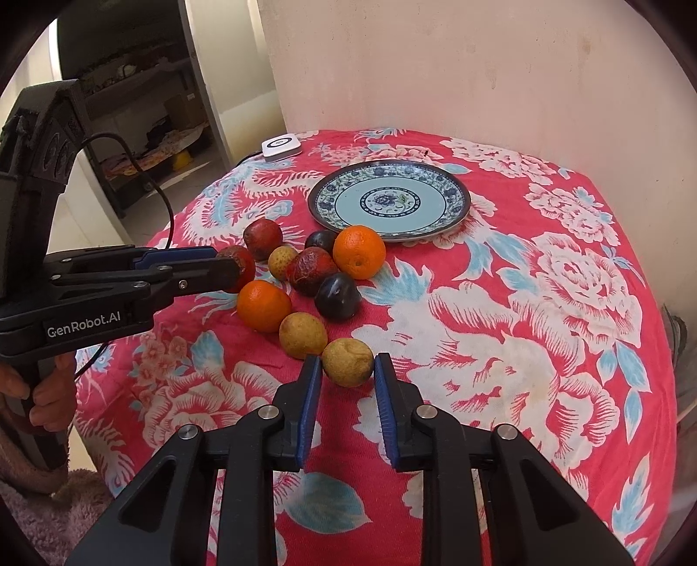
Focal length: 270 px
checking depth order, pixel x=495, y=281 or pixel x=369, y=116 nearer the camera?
pixel x=495, y=281
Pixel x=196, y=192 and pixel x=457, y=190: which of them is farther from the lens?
pixel x=196, y=192
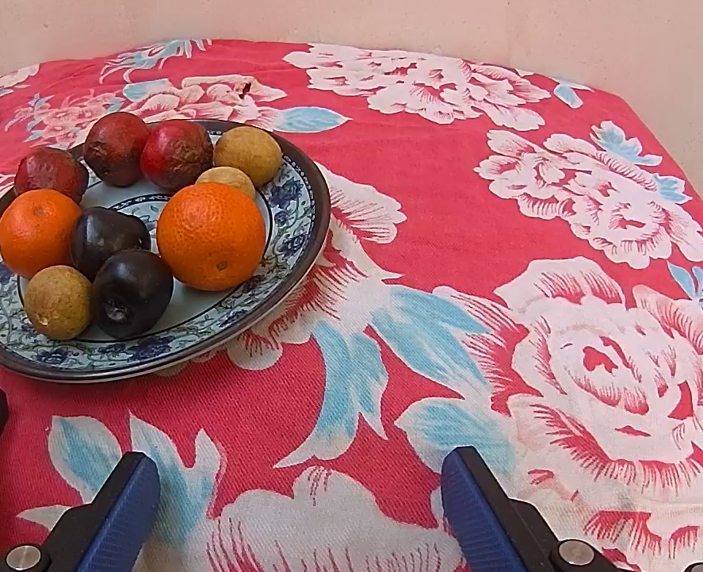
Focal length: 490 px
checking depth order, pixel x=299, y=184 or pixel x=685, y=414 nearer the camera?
pixel x=685, y=414
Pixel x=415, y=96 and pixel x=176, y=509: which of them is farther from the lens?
pixel x=415, y=96
